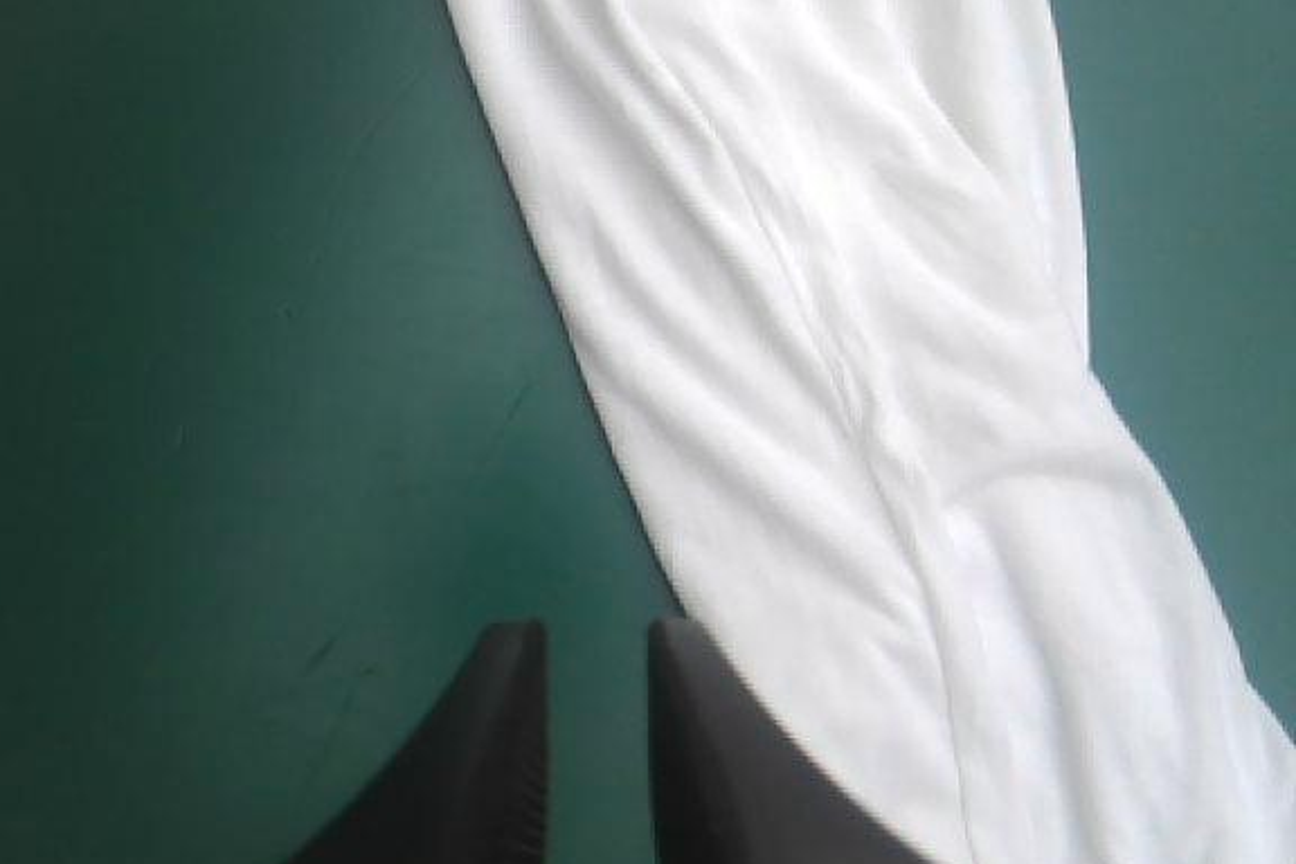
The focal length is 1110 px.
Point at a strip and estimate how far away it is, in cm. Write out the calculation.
Location: (847, 370)
Edge pixels: (646, 530), (1100, 383)
Apparent size = √((1100 − 646)² + (530 − 383)²) = 477 px
Real size ≈ 13.2 cm
Depth = focal length × real size ÷ apparent size = 1110 × 13.2 ÷ 477 = 30.7 cm
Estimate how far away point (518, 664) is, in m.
0.105
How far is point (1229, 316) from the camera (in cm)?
31.2
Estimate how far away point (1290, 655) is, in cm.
30.9
